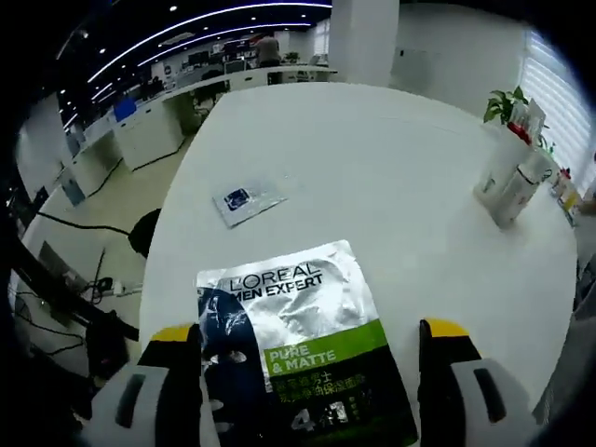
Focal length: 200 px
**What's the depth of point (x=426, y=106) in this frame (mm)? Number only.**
597

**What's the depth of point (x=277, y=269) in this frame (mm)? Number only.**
140

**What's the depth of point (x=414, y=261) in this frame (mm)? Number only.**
146

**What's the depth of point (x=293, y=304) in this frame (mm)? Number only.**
123

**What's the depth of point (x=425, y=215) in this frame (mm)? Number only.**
180

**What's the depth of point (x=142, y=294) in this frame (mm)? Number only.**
121

